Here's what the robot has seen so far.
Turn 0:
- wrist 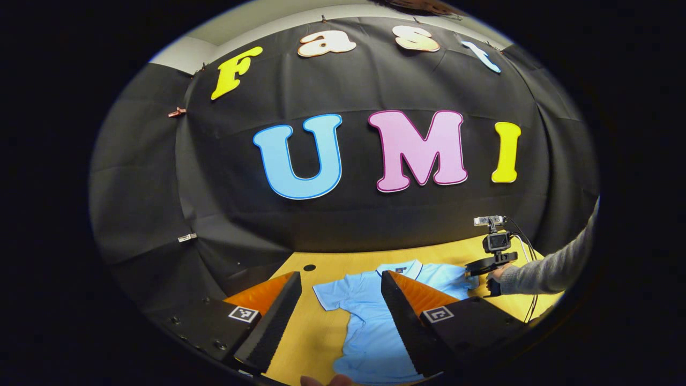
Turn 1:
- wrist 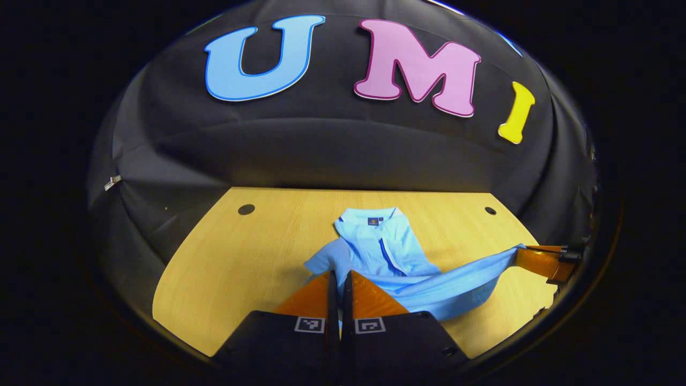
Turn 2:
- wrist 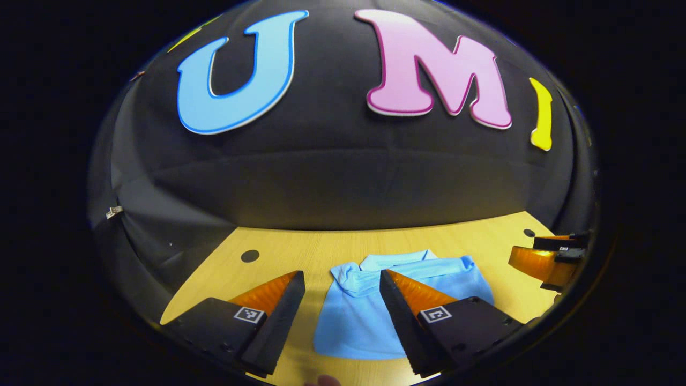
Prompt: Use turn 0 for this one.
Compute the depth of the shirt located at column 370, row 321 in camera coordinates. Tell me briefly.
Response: 324 mm from the camera.

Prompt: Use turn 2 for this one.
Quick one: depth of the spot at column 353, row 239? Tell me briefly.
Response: 438 mm, roughly.

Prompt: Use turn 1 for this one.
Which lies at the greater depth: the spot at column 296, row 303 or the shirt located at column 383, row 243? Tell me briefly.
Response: The farther one is the shirt located at column 383, row 243.

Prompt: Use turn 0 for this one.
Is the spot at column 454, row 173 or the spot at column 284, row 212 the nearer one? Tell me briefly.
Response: The spot at column 454, row 173, I think.

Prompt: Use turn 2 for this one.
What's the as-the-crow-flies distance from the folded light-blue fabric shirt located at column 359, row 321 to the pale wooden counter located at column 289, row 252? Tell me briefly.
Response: Around 258 mm.

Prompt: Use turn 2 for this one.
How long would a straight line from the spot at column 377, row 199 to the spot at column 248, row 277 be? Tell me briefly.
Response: Best guess: 359 mm.

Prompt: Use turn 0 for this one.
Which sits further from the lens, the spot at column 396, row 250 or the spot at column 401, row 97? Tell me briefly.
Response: The spot at column 396, row 250 is farther.

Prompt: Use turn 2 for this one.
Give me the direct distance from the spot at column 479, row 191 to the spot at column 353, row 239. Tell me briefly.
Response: It's about 369 mm.

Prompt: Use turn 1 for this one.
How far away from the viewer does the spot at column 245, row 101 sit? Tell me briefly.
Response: The spot at column 245, row 101 sits about 299 mm away.

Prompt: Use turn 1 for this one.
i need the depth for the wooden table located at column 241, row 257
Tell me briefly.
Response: I'd estimate 307 mm.

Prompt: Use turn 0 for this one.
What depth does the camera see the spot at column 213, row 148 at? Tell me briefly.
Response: Looks like 586 mm.

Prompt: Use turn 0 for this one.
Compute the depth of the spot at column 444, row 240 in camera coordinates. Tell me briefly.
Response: The camera is 641 mm from the spot at column 444, row 240.

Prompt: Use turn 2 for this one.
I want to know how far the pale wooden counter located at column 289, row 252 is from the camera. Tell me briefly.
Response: Somewhere near 399 mm.

